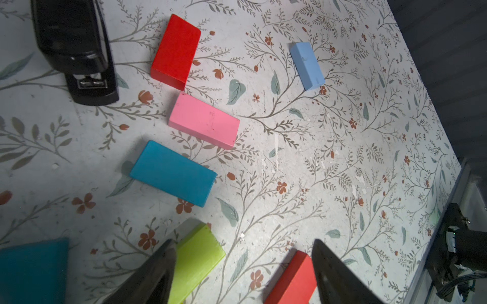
How far in front of the end effector tip, along its axis, is the black stapler at (73,43)? (Unit: millimetres)
approximately 48 mm

How far in front of the end effector tip, along its axis, is the lime green block at (200,252)? (Unit: millimetres)
approximately 22 mm

How far in front of the end effector tip, along its axis, is the pink block at (195,117)? (Unit: millimetres)
approximately 85 mm

How far in front of the end effector tip, along its axis, is the light blue block at (163,169)? (Unit: millimetres)
approximately 50 mm

Give the straight-line distance between the teal block at (46,268) and the tool tip. (Unit: millimetres)
approximately 112 mm

